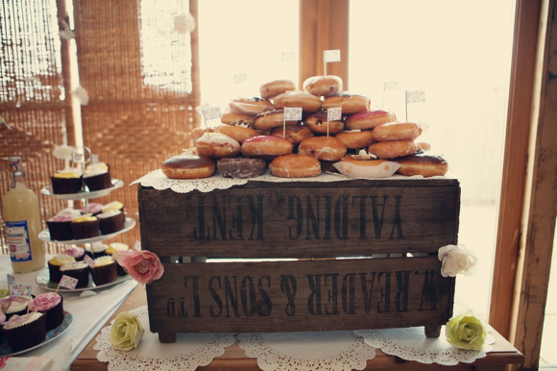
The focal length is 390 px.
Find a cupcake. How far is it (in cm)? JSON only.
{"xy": [49, 309], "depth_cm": 69.3}
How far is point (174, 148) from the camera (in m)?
1.16
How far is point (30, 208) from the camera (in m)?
0.92
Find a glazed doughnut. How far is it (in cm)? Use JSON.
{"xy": [397, 148], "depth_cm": 65.7}
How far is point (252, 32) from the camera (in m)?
1.11
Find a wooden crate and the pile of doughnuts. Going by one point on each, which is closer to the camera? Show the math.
Wooden crate: at (300, 236), depth ≈ 64.7 cm
Pile of doughnuts: at (302, 137), depth ≈ 72.6 cm
Compare the depths: 64.7 < 72.6
Closer: wooden crate
